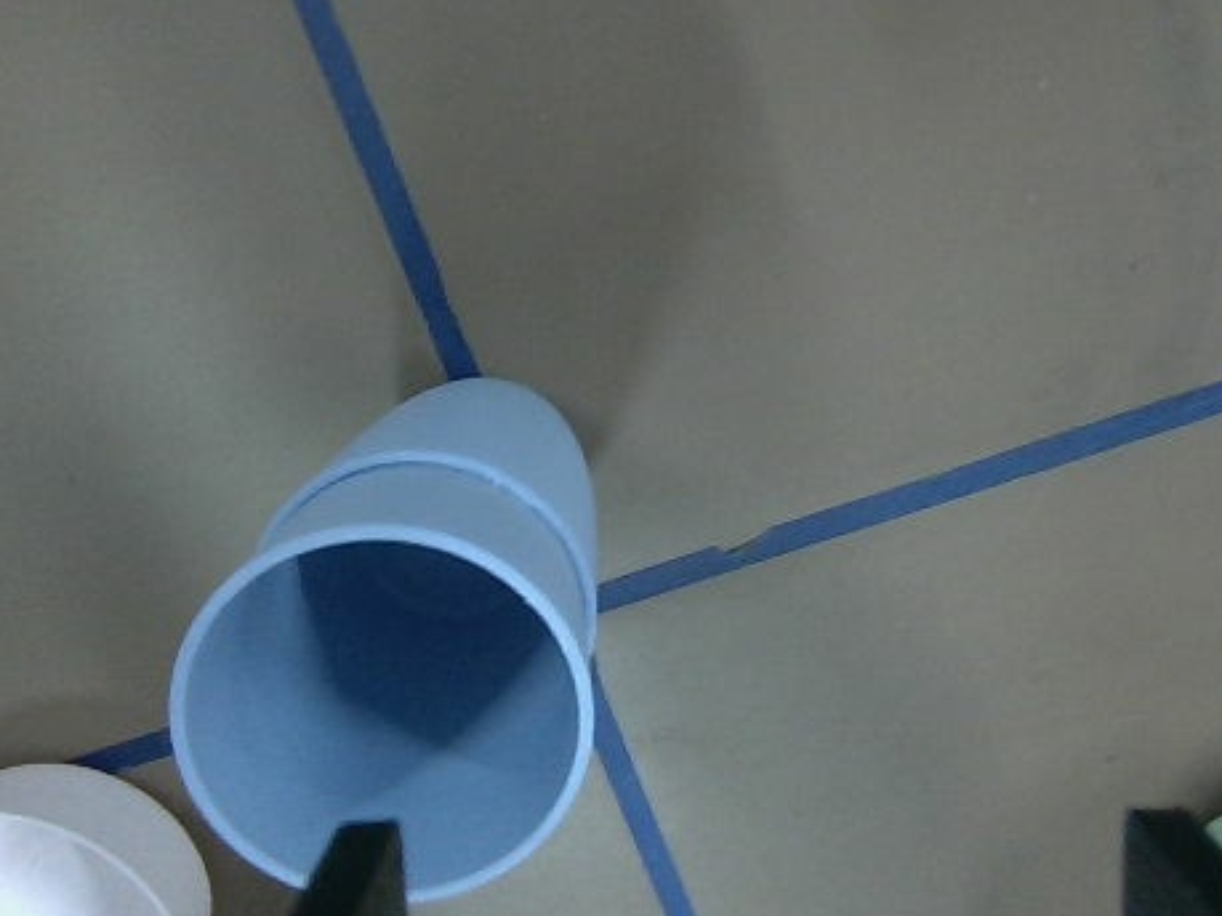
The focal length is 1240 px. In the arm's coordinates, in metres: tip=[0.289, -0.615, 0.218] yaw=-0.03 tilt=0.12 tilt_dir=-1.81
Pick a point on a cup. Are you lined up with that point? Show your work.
Cup: at (390, 667)
Where the gripper would land: (729, 436)
Gap right in the image ≈ -0.091 m
Gap up in the image ≈ -0.047 m
Image right, in the arm's axes = (cos(yaw), sin(yaw)) = (cos(-0.03), sin(-0.03)) = (1.000, -0.030)
Image up, in the arm's axes = (-sin(yaw), cos(yaw)) = (0.030, 1.000)
Move = gap right × image right + gap up × image up = -0.091 × (1.000, -0.030) + (-0.047) × (0.030, 1.000) = (-0.092, -0.044) m
Target = tip + move = (0.289, -0.615) + (-0.092, -0.044) = (0.197, -0.659) m
Length of the move = √((-0.092)² + (-0.044)²) = 0.102 m
Lined up (within 0.02 m)? 0.102 ≥ 0.02, so no
